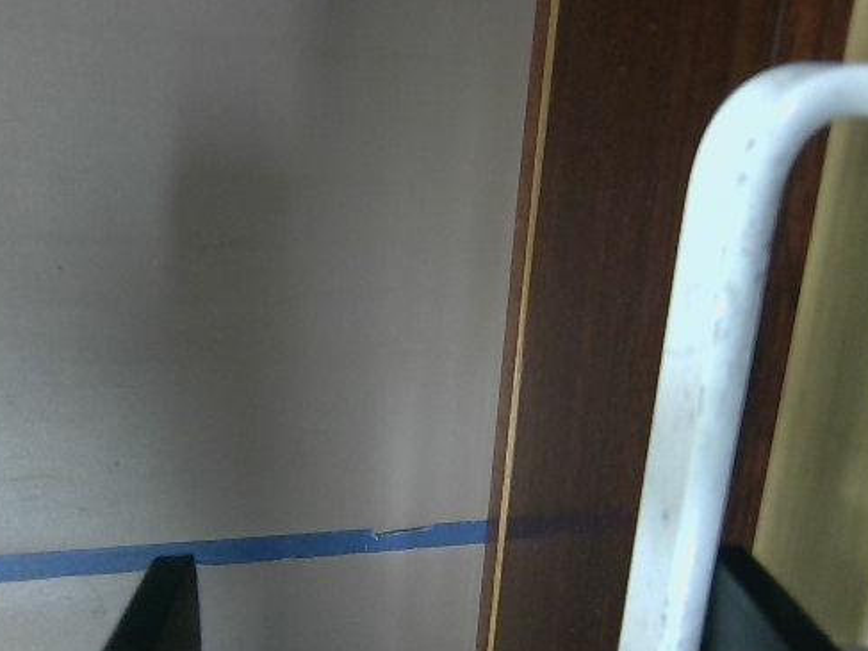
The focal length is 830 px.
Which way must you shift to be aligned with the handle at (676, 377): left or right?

I'd say right.

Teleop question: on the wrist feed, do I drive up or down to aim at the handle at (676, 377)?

Go up.

